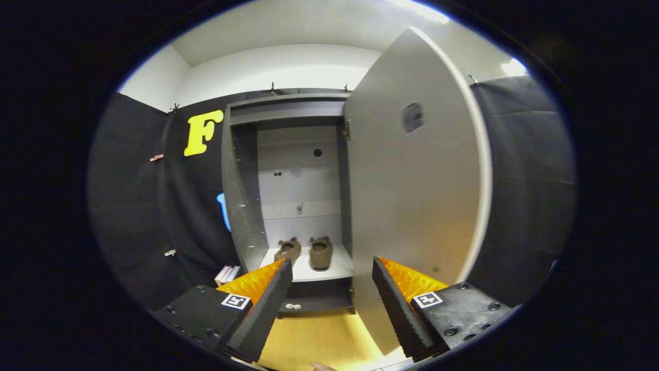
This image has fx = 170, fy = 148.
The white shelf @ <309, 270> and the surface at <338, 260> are 12.1 centimetres apart.
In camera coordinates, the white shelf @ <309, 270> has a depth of 50.4 centimetres.
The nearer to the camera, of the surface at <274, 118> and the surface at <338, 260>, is the surface at <274, 118>.
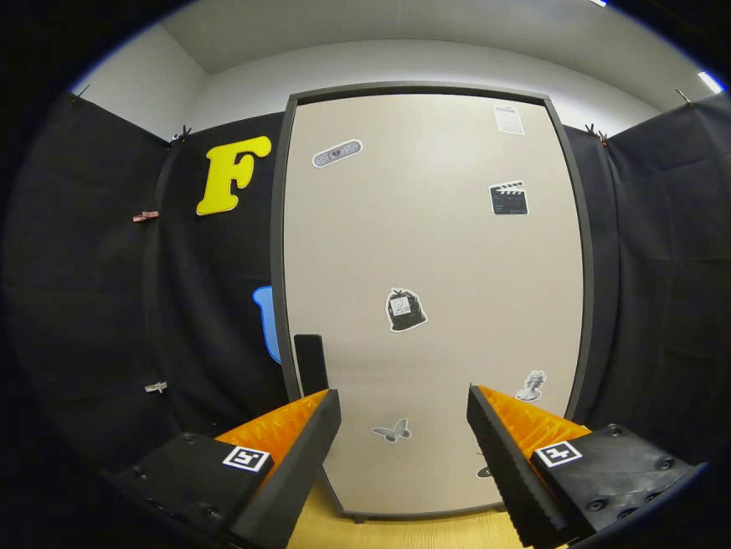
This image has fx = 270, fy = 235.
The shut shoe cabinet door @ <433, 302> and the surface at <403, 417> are 16.1 centimetres apart.
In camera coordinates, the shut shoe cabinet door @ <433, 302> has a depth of 27.4 centimetres.
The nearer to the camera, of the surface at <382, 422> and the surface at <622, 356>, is the surface at <382, 422>.
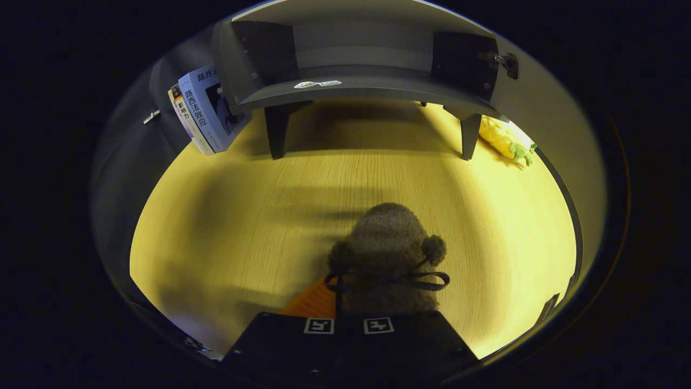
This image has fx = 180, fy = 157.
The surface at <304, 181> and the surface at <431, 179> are 18.9 centimetres apart.
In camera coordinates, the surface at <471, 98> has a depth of 16.2 centimetres.
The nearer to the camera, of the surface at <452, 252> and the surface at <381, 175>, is the surface at <452, 252>.
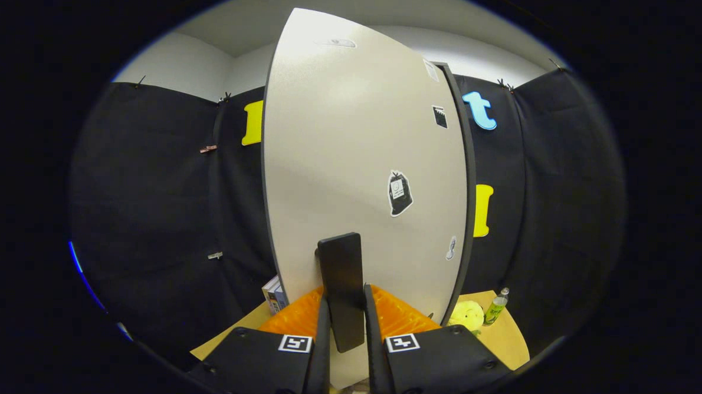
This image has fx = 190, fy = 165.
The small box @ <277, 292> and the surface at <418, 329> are 64.2 centimetres apart.
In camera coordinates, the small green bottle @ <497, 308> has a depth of 37.3 centimetres.
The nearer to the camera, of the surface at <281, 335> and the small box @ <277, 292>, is the surface at <281, 335>.
